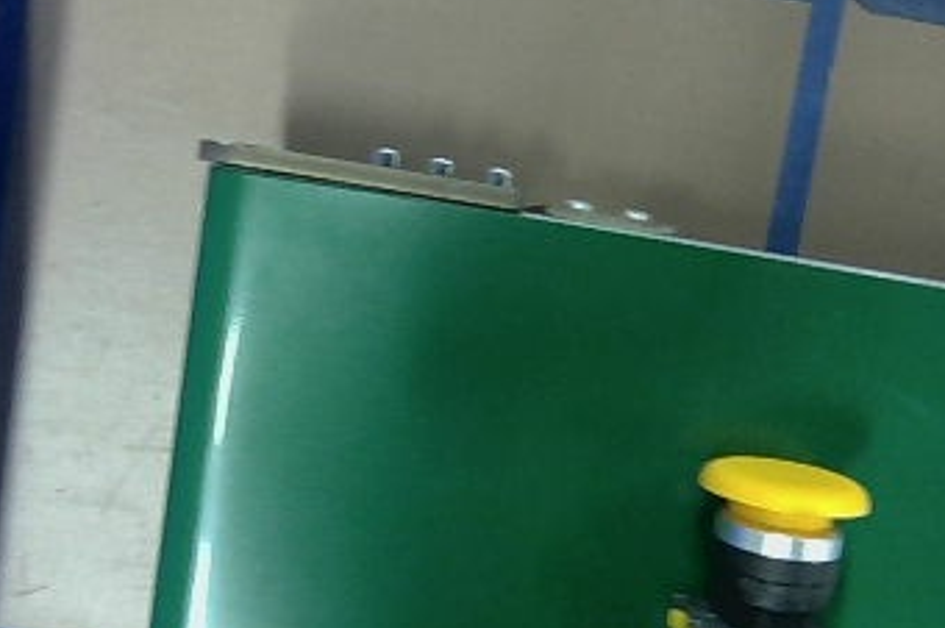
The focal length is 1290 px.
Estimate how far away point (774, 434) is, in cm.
32.8
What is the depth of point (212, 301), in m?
0.324
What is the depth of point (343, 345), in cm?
32.5
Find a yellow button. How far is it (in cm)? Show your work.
Position in the image: (774, 493)
Edges: (701, 483), (871, 509)
Span in the image = sqrt((871 - 701)^2 + (509 - 483)^2) = 172 px
True span ≈ 4.1 cm
Depth = focal length * true span / span in the image = 1290 * 4.1 / 172 = 30.7 cm
